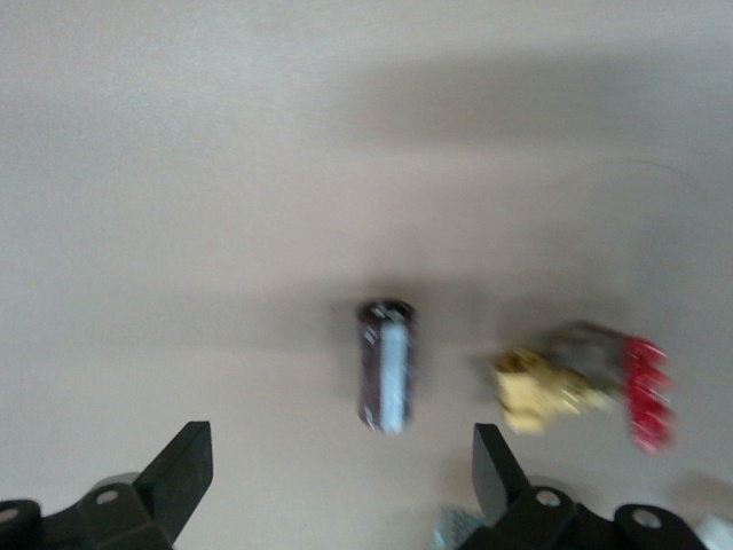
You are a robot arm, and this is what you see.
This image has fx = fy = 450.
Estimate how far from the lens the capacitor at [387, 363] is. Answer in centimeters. The z-distance from the camera to the capacitor at [387, 363] is 21.1 centimeters.
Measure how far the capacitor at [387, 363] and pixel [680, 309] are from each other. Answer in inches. Pixel [680, 309] lies at a distance from the capacitor at [387, 363] of about 5.7 inches.
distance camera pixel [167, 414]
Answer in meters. The camera sees pixel [167, 414] at a depth of 0.275 meters.
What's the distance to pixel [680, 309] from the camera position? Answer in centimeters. The depth of pixel [680, 309] is 21.4 centimeters.
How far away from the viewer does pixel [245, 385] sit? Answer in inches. Relative to the camera, pixel [245, 385] sits at a depth of 10.2 inches.
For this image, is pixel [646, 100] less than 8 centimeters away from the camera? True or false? false
